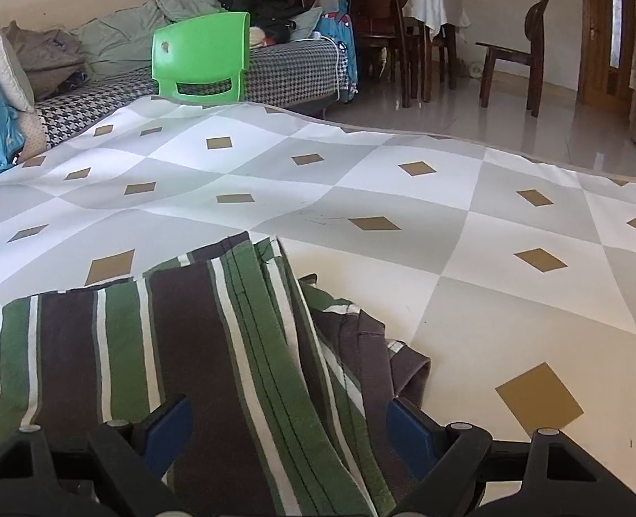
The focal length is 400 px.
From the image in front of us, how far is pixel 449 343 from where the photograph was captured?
0.760ft

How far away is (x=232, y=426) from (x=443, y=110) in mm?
2363

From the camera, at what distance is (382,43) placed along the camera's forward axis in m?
2.035

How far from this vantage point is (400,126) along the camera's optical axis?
1815mm

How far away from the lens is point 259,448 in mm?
155

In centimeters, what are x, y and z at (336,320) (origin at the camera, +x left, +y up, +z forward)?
(-1.0, -3.4, 22.0)

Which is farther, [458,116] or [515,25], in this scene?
[515,25]

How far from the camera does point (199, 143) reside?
672 mm

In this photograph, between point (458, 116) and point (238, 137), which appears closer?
point (238, 137)

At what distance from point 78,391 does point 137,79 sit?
40.83 inches

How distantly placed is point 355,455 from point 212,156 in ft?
1.884

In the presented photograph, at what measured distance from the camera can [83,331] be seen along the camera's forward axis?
8.25 inches

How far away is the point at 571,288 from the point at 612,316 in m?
0.047

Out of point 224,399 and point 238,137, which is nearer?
point 224,399

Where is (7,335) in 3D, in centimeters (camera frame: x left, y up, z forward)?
(19.7, -4.3, 19.8)

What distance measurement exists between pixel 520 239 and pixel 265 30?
1.652m

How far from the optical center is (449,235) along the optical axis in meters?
0.390

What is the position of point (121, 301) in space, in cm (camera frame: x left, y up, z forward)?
(11.9, -2.4, 22.4)

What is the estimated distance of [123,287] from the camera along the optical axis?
0.231 meters

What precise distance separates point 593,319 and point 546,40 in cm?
451.2

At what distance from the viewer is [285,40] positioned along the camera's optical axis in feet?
5.515

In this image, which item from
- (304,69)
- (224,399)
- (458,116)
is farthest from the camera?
(458,116)

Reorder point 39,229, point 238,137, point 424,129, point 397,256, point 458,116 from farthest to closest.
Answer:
point 458,116 → point 424,129 → point 238,137 → point 39,229 → point 397,256
